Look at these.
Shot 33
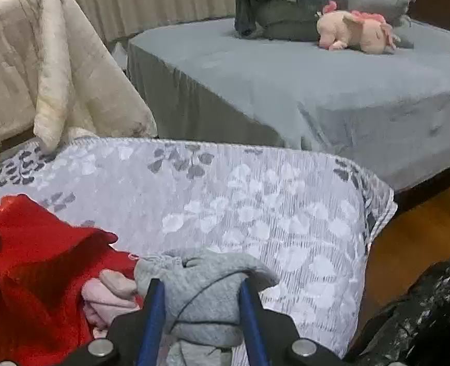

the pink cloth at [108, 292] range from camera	18.2 cm.
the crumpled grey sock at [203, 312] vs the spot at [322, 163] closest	The crumpled grey sock at [203, 312].
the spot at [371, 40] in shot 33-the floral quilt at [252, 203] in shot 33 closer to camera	The floral quilt at [252, 203] in shot 33.
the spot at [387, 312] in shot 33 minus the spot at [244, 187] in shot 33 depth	-15.8 cm.
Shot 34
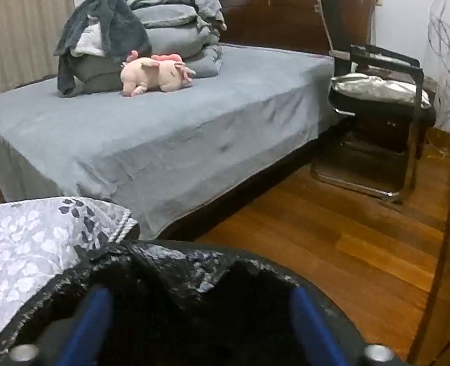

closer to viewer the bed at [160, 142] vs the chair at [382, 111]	The bed.
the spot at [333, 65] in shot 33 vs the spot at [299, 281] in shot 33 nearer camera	The spot at [299, 281] in shot 33.
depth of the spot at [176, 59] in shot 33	113.4 cm.
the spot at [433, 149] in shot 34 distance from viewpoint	181.5 cm.
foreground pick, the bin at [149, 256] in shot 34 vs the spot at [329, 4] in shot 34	The bin at [149, 256] in shot 34.
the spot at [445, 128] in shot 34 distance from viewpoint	172.6 cm.
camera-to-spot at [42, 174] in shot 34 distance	72.5 cm.
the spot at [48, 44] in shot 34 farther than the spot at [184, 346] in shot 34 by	189.0 cm.
